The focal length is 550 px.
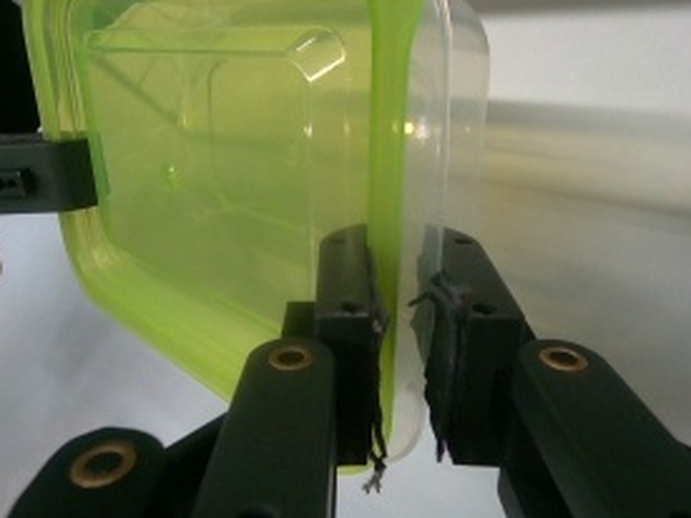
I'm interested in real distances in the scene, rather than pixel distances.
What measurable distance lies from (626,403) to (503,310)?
20 mm

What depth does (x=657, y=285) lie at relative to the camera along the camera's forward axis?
0.170 m

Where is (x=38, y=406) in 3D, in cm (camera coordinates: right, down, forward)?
(-17.5, 8.4, 31.0)

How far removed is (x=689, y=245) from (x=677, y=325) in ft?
0.087

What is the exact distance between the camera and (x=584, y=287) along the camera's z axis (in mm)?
181

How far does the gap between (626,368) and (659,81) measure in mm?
96

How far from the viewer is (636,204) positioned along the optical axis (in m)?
0.176

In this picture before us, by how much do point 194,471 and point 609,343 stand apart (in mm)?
148

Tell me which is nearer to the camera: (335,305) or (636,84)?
(335,305)

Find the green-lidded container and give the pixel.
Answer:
[222,137]

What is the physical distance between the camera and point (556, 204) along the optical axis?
19.7 centimetres

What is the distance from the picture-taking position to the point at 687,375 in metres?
0.156

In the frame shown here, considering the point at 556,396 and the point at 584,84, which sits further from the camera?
the point at 584,84

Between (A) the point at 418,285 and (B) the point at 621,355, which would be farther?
(B) the point at 621,355

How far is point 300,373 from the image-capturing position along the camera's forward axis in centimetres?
6.7

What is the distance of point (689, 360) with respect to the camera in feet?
0.516

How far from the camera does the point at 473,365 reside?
0.251ft

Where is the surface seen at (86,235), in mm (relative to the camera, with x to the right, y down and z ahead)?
(-94, -9, 197)
